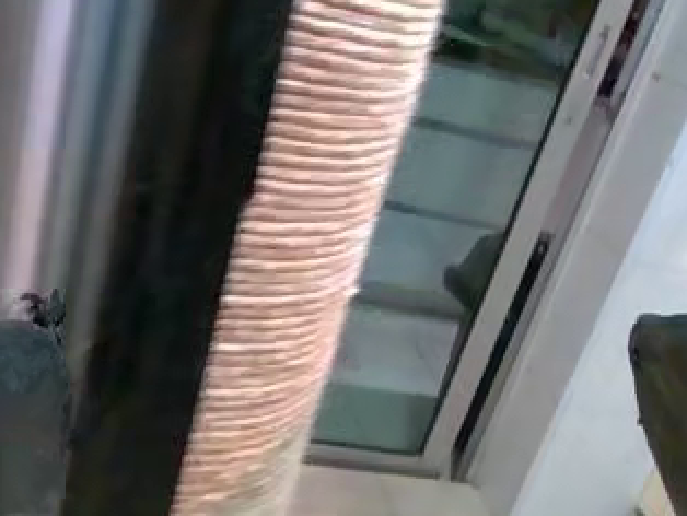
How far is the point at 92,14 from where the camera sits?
0.089 meters

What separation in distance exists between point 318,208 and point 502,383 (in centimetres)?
133.6

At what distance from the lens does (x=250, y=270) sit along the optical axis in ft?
0.339

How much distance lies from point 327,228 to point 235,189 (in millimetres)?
13

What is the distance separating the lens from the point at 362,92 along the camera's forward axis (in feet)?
0.316

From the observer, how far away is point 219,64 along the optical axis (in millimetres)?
90

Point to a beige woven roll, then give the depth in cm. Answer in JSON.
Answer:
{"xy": [318, 276], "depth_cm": 10.8}

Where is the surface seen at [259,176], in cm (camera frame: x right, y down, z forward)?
(-0.9, -0.9, 9.8)

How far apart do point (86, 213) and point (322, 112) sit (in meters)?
0.028

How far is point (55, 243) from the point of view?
3.68 inches

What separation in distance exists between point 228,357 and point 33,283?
26 mm

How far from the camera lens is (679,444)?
0.308ft

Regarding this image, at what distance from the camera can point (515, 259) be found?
1326mm

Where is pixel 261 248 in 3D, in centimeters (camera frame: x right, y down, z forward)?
(-1.0, -0.1, 10.2)

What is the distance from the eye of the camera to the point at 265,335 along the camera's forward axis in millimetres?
109
